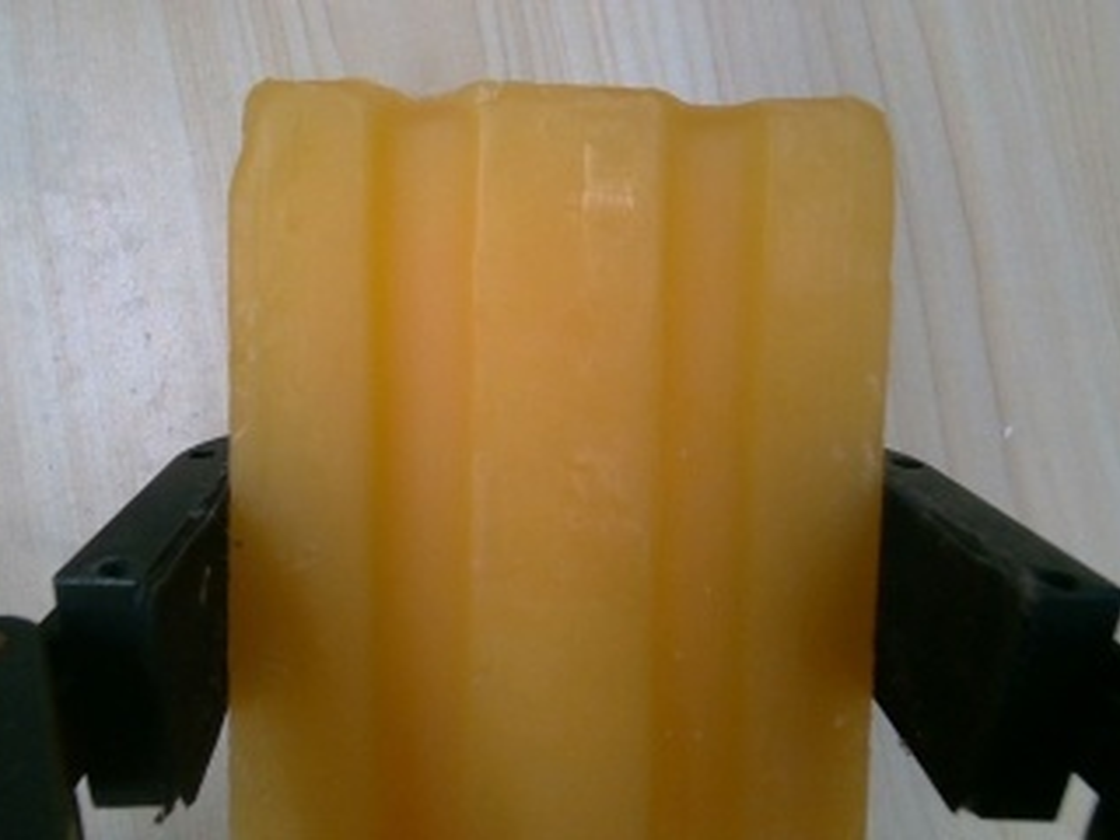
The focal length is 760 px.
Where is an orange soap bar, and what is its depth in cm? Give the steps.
Location: (561, 278)
Edge pixels: (232, 460), (880, 460)
Apparent size = 880 - 232 = 648 px
Actual size: about 6.6 cm
Distance from the camera = focal length * actual size / apparent size = 760 * 6.6 / 648 = 7.7 cm
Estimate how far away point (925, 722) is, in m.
0.076
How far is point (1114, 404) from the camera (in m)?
0.187
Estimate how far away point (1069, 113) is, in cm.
19.1
